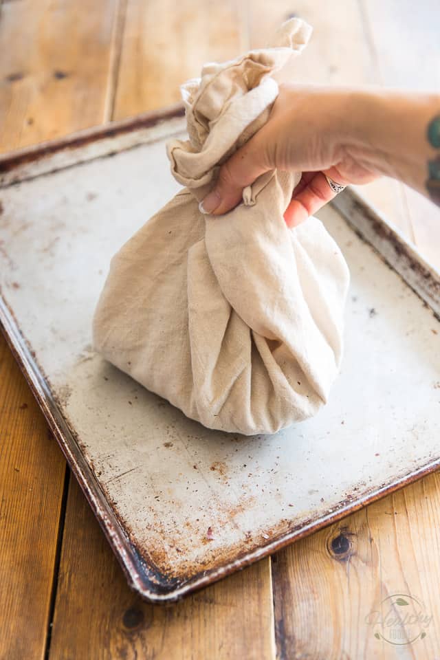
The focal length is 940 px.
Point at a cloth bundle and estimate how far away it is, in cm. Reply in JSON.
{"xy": [227, 273], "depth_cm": 69.8}
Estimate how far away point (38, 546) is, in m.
0.70
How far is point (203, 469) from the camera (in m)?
0.73
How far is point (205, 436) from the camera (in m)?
0.75
